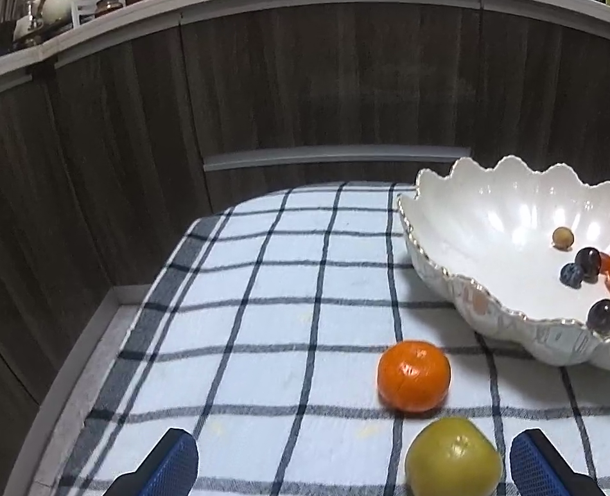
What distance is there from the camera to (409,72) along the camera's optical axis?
2.334ft

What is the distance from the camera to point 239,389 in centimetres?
24.3

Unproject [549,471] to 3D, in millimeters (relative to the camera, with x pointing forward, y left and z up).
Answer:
(70, -58, -52)

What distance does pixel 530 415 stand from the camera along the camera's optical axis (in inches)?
7.82

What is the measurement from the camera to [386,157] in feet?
2.637

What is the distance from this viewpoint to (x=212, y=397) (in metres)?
0.239

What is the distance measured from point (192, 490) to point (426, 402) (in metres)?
0.143

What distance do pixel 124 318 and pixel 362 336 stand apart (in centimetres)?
98.7

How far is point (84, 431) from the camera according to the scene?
0.703 ft

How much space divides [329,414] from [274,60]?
27.52 inches

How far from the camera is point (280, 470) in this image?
0.626 ft

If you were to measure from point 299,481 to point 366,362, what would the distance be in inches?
3.76

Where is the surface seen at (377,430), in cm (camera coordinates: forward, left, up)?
(20.8, -4.1, -10.5)

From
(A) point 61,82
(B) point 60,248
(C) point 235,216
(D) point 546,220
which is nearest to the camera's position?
(D) point 546,220

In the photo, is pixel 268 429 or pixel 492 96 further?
pixel 492 96

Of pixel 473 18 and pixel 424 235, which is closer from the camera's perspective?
pixel 424 235

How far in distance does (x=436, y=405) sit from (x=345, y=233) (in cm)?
22.1

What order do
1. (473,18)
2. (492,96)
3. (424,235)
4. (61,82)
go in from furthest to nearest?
(61,82), (492,96), (473,18), (424,235)

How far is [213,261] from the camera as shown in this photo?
376 millimetres

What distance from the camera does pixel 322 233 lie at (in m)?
0.402

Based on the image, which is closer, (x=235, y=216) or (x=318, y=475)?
(x=318, y=475)

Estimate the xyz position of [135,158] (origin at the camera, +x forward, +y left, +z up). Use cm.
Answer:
(85.9, 40.0, 22.3)

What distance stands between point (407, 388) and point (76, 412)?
0.918 meters
